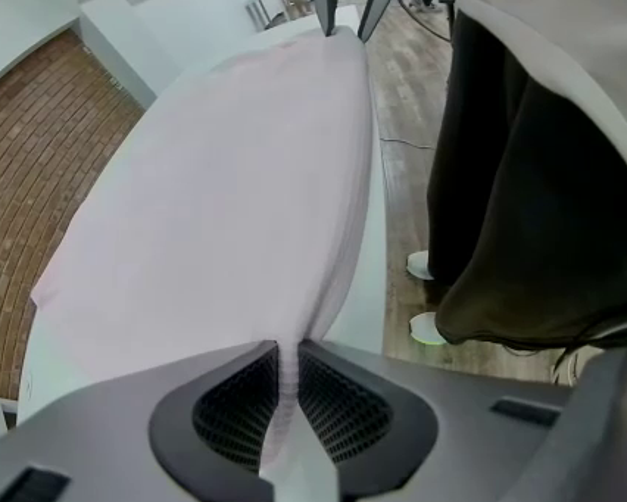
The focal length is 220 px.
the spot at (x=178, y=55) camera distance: 1432 mm
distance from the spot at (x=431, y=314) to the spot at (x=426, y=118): 1133 mm
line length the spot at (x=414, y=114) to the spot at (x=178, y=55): 2190 mm
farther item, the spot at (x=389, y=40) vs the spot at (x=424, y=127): the spot at (x=389, y=40)
